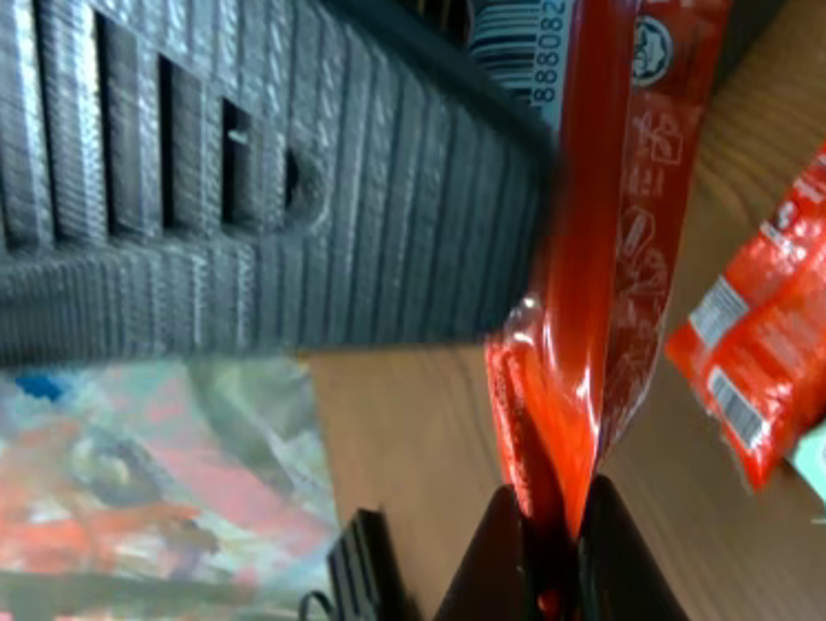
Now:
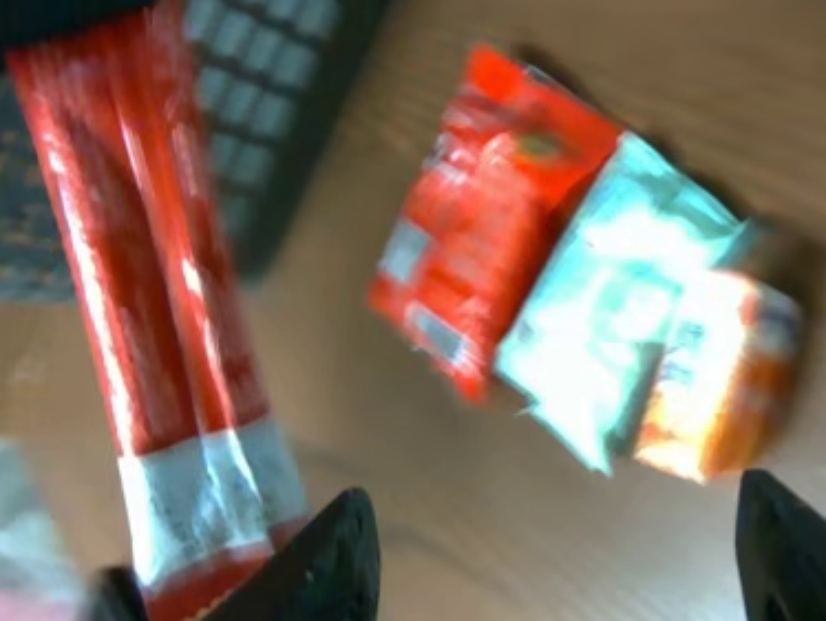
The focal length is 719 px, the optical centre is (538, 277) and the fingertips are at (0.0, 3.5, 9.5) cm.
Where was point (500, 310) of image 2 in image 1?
[811, 402]
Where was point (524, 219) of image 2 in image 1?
out of view
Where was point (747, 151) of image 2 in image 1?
out of view
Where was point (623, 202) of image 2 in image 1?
out of view
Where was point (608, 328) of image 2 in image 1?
out of view
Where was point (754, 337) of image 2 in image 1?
out of view
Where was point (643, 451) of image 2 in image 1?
out of view
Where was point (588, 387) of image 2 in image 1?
out of view
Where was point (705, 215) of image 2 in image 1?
out of view
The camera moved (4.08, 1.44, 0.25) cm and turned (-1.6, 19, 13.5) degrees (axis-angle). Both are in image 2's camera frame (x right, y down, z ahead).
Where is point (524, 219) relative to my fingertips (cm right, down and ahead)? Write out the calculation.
Match in image 1: out of view, so can't triangulate
Depth ≈ 34.4 cm
Right of the camera = (x - centre x) · depth / focal length = (524 - 538) · 34.4 / 719 = -0.7 cm
Down from the camera = (y - centre y) · depth / focal length = (219 - 277) · 34.4 / 719 = -2.8 cm
Offset = (right, down, depth) - fingertips = (-0.7, -2.8, 34.4) - (0.0, 3.5, 9.5) = (-0.7, -6.3, 24.9) cm
Between the fingers? no
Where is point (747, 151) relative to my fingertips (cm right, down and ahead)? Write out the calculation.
Match in image 1: out of view, so can't triangulate
Depth ≈ 31.5 cm
Right of the camera = (x - centre x) · depth / focal length = (747 - 538) · 31.5 / 719 = 9.2 cm
Down from the camera = (y - centre y) · depth / focal length = (151 - 277) · 31.5 / 719 = -5.5 cm
Offset = (right, down, depth) - fingertips = (9.2, -5.5, 31.5) - (0.0, 3.5, 9.5) = (9.2, -9.0, 22.0) cm
Between the fingers? no
